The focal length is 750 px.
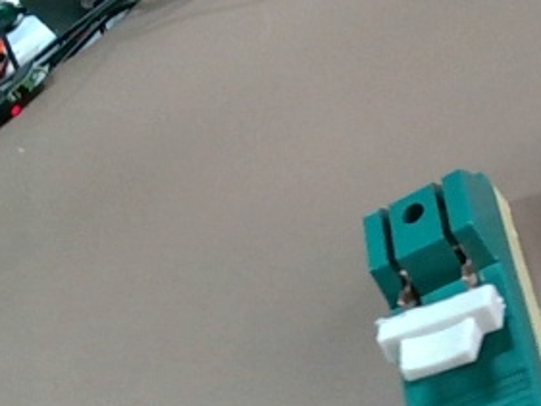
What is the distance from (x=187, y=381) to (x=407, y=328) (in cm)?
16.2

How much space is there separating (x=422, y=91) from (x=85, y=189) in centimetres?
27.8

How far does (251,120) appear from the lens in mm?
463

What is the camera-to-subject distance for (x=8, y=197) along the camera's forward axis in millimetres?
632

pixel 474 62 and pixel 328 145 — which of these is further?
pixel 328 145

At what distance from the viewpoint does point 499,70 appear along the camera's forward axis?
0.344 metres

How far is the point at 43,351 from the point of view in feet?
1.490

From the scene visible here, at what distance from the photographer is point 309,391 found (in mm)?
301

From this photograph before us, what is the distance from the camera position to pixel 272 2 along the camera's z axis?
1.781 feet

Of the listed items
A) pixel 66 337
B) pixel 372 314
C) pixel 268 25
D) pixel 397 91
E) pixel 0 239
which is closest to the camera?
pixel 372 314

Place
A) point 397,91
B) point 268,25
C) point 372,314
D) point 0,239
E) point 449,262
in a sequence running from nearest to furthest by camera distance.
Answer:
1. point 449,262
2. point 372,314
3. point 397,91
4. point 268,25
5. point 0,239

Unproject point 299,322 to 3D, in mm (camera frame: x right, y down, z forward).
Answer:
(13, 53, 330)

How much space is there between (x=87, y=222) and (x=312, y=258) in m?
0.220

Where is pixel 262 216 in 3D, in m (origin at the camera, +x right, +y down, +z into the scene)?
(-0.003, 0.007, 0.396)

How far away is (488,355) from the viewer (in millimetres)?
220

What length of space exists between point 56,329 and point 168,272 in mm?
89

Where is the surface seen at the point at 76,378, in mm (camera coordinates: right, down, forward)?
(-104, 95, 415)

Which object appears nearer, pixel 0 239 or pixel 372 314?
pixel 372 314

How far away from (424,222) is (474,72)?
0.137 m

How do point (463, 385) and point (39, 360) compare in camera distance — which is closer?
point (463, 385)

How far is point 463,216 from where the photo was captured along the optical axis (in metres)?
0.238

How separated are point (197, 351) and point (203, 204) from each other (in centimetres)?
10.4

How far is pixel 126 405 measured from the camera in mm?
374
